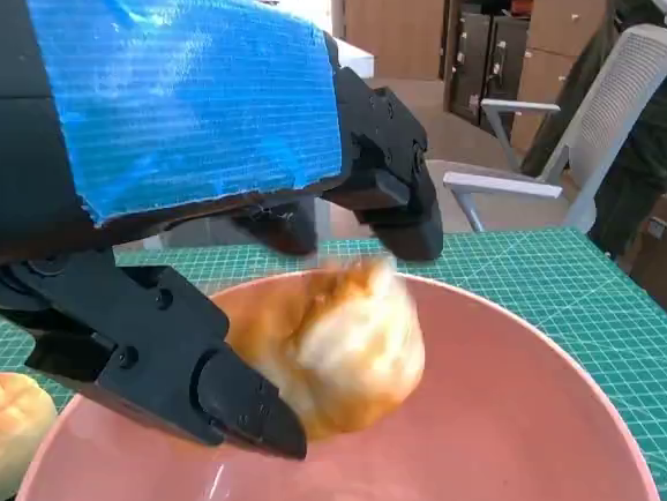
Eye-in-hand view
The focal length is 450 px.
When you look at this picture and think about how far things are from the camera, which would you say is nearer, the bowl at 514,443 or the surface at 557,264?
[1] the bowl at 514,443
[2] the surface at 557,264
-> 1
I want to know how far the surface at 220,174 is from the camera.
[1] 20.1 centimetres
[2] 11.9 centimetres
[3] 4.2 centimetres
[4] 7.0 centimetres
-> 4
For this image, determine the depth of the surface at 432,304.
[1] 44.7 centimetres
[2] 22.5 centimetres
[3] 88.5 centimetres
-> 2
Estimate the distance from the camera to the surface at 594,107.
[1] 177.6 centimetres
[2] 56.6 centimetres
[3] 100.3 centimetres
-> 3
The surface at 480,457 and the surface at 531,221: which is further from the camera?
[1] the surface at 480,457
[2] the surface at 531,221
-> 2
How far from the camera would you say the surface at 639,242 is?
[1] 140.1 centimetres
[2] 224.0 centimetres
-> 1
